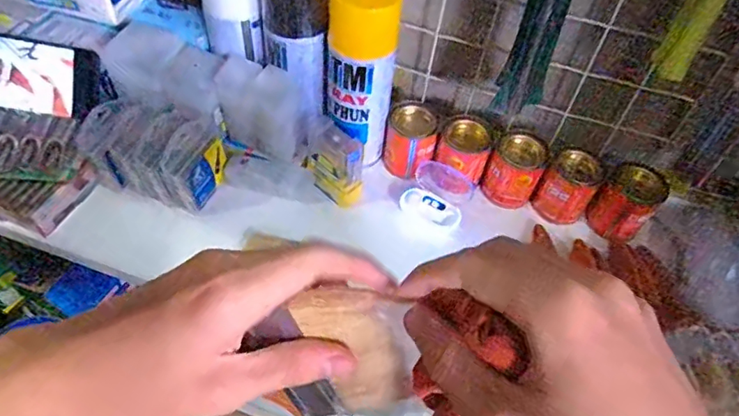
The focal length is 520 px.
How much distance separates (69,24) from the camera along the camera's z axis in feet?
1.869

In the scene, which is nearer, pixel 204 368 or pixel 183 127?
pixel 204 368

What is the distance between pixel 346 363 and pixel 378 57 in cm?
31.7

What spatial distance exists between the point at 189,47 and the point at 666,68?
17.62 inches

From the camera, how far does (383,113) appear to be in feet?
1.775

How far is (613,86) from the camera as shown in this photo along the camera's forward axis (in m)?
0.559

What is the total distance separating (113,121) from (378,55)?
0.276 meters

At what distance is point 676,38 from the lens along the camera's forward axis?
1.408ft

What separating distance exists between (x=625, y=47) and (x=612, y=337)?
428 millimetres

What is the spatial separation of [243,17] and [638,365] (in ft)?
1.491

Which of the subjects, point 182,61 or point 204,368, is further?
point 182,61

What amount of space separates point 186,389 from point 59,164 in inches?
15.13

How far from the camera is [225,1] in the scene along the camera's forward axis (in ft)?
1.619

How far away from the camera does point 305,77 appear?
0.523m

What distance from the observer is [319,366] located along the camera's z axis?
0.240 metres

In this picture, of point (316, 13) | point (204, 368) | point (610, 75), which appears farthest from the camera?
point (610, 75)

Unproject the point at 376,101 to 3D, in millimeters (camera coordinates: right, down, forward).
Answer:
(7, -106, 522)

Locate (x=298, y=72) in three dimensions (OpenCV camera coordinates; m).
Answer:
(-0.070, -0.134, 0.516)

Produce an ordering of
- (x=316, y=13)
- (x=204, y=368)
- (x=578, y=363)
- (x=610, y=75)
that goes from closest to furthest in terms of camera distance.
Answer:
(x=578, y=363) < (x=204, y=368) < (x=316, y=13) < (x=610, y=75)

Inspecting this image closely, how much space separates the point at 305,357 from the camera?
0.238 m

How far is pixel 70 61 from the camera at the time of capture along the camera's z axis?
0.531 meters

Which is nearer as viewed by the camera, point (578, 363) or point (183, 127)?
point (578, 363)

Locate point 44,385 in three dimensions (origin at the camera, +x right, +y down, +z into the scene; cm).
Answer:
(-13.5, 7.4, 21.8)
